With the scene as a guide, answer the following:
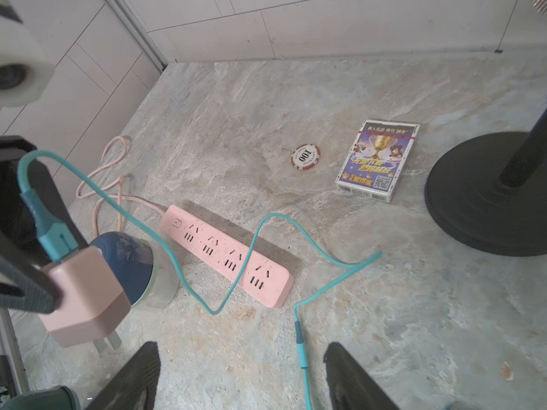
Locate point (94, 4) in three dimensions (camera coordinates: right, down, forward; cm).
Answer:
(-44.6, -46.5, 56.6)

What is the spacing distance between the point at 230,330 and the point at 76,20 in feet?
2.46

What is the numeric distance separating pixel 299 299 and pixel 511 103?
11.93 inches

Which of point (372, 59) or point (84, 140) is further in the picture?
point (84, 140)

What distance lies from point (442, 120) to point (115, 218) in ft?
1.84

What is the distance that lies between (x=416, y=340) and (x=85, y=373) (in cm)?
45.0

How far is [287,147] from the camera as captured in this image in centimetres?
38.7

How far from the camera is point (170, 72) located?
0.65 m

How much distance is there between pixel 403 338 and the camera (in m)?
0.24

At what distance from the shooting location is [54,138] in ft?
1.83

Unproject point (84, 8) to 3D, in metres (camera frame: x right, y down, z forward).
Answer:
(-0.463, -0.448, 0.552)

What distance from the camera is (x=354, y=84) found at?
393 millimetres

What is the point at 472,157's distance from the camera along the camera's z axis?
10.92 inches

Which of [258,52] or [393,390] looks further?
[258,52]

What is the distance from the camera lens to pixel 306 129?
388mm

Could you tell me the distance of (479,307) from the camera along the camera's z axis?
234 millimetres

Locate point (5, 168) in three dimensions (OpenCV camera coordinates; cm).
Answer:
(-17.7, -2.3, 13.8)

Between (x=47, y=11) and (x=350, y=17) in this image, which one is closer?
(x=350, y=17)

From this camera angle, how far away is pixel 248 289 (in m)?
0.28

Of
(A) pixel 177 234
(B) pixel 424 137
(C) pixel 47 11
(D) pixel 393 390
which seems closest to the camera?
(D) pixel 393 390

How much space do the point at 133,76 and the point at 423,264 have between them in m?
0.80

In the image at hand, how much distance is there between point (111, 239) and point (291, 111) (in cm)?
32.4

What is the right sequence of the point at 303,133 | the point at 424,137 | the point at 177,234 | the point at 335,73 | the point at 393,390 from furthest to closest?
the point at 335,73, the point at 303,133, the point at 177,234, the point at 424,137, the point at 393,390
